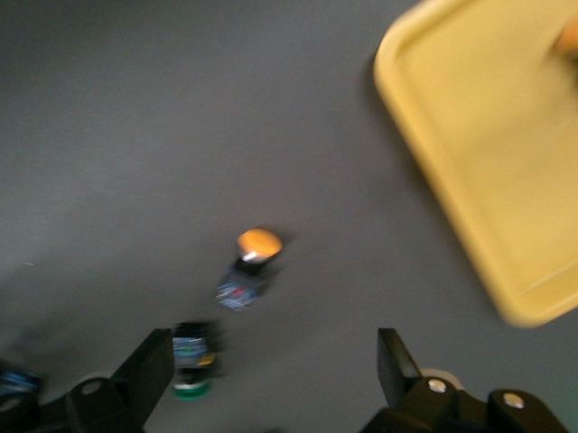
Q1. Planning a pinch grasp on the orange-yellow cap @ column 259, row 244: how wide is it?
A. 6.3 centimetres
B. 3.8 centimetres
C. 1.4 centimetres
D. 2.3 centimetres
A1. B

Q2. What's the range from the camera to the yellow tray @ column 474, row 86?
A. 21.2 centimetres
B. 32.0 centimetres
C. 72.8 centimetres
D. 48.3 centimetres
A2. B

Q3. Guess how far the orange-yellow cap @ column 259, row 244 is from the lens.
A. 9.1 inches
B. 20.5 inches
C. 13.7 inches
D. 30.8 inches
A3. C

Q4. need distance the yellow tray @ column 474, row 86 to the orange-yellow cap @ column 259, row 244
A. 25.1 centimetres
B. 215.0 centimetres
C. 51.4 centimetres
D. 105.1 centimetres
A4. A

